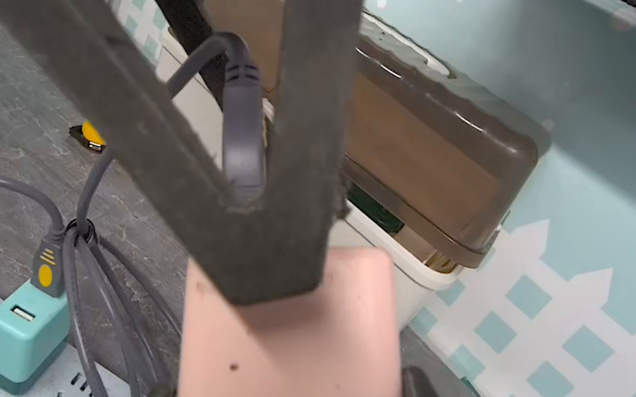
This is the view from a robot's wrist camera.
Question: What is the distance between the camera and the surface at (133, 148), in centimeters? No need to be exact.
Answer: The surface at (133, 148) has a depth from the camera of 7 centimeters.

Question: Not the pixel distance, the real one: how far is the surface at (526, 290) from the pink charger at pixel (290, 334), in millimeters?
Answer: Between the surface at (526, 290) and the pink charger at pixel (290, 334), the distance is 456 millimeters.

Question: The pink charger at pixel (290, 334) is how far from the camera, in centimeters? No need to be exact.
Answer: Relative to the camera, the pink charger at pixel (290, 334) sits at a depth of 9 centimeters.

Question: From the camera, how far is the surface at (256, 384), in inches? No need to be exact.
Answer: The estimated depth of the surface at (256, 384) from the camera is 3 inches.

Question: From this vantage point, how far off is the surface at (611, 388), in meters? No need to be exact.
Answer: The z-distance from the camera to the surface at (611, 388) is 0.47 meters.

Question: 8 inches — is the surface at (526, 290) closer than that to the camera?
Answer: No.

